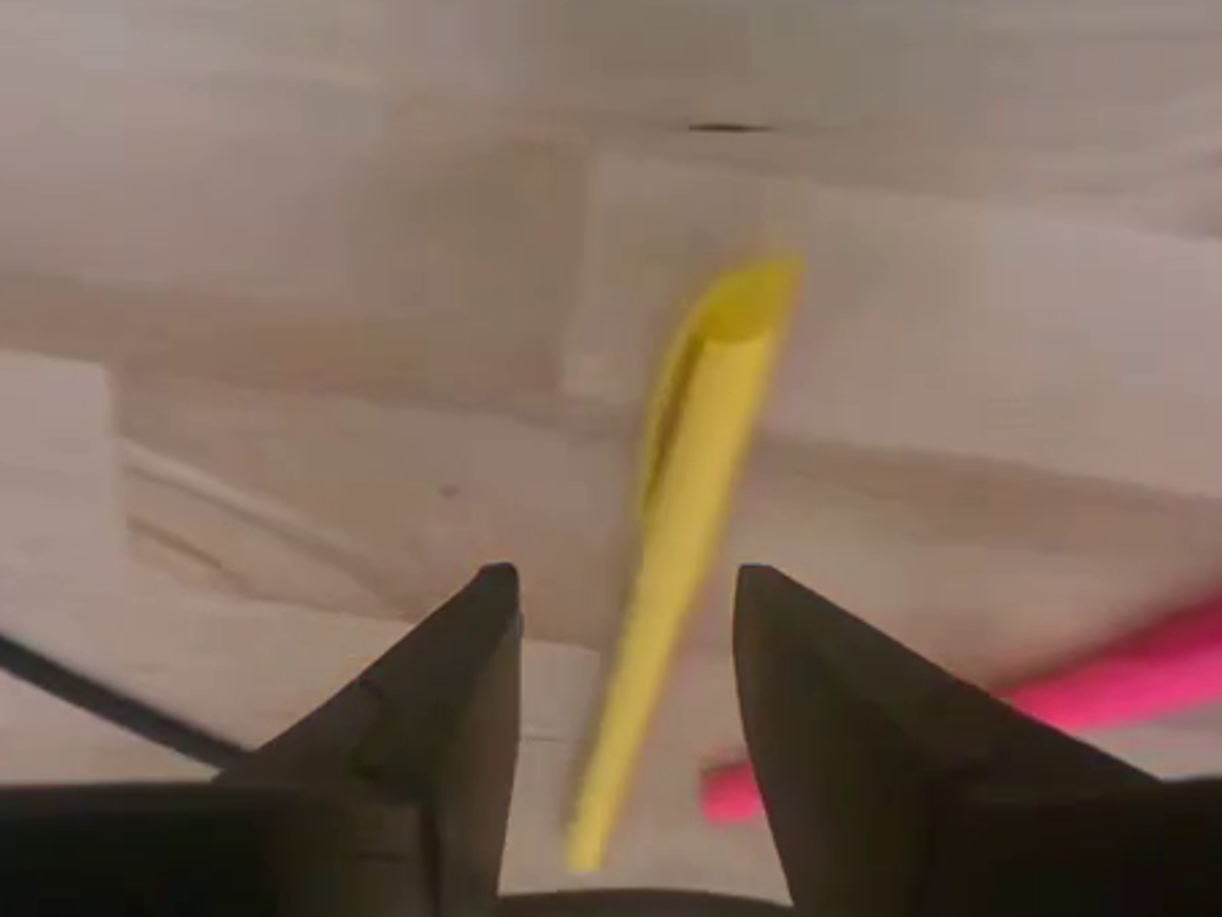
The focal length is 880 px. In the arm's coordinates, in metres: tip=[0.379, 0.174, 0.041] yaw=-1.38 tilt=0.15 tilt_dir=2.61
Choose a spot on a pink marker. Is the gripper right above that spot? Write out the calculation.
Pink marker: pixel (1207, 650)
Going straight down, the gripper lands at: (637, 445)
Error right in the picture ≈ 0.104 m
Error up in the picture ≈ -0.035 m
Picture right, in the arm's axes = (cos(yaw), sin(yaw)) = (cos(-1.38), sin(-1.38)) = (0.190, -0.982)
Picture up, in the arm's axes = (-sin(yaw), cos(yaw)) = (0.982, 0.190)
Move = error right * picture right + error up * picture up = 0.104 * (0.190, -0.982) + (-0.035) * (0.982, 0.190) = (-0.015, -0.109) m
Goal = tip + move = (0.379, 0.174) + (-0.015, -0.109) = (0.364, 0.065) m
Distance to move = sqrt((-0.015)^2 + (-0.109)^2) = 0.110 m
Lined up (within 0.02 m)? 0.110 >= 0.02, so no
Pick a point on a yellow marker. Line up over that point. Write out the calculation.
Yellow marker: pixel (679, 528)
Going straight down, the gripper lands at: (637, 445)
Error right in the picture ≈ 0.008 m
Error up in the picture ≈ -0.012 m
Picture right, in the arm's axes = (cos(yaw), sin(yaw)) = (cos(-1.38), sin(-1.38)) = (0.190, -0.982)
Picture up, in the arm's axes = (-sin(yaw), cos(yaw)) = (0.982, 0.190)
Move = error right * picture right + error up * picture up = 0.008 * (0.190, -0.982) + (-0.012) * (0.982, 0.190) = (-0.010, -0.010) m
Goal = tip + move = (0.379, 0.174) + (-0.010, -0.010) = (0.369, 0.164) m
Distance to move = sqrt((-0.010)^2 + (-0.010)^2) = 0.014 m
Lined up already (within 0.02 m)? 0.014 < 0.02, so yes
